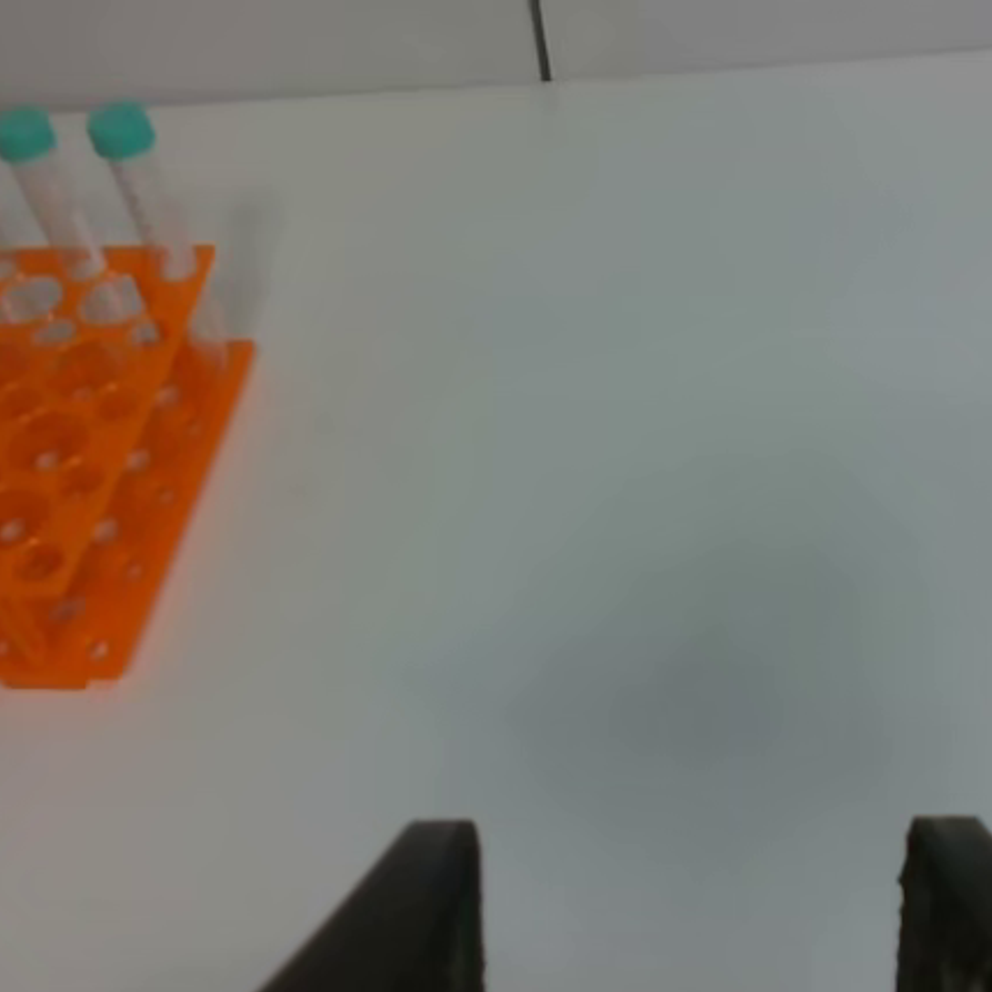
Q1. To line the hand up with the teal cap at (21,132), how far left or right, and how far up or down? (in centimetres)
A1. 19.8 cm to the left, then 2.1 cm up.

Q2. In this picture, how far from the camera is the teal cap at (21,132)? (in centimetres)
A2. 47.3 cm.

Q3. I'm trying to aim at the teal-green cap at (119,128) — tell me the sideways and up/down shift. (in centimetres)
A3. 16.4 cm to the left, then 2.3 cm up.

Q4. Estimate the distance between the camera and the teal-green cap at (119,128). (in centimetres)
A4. 46.9 cm.

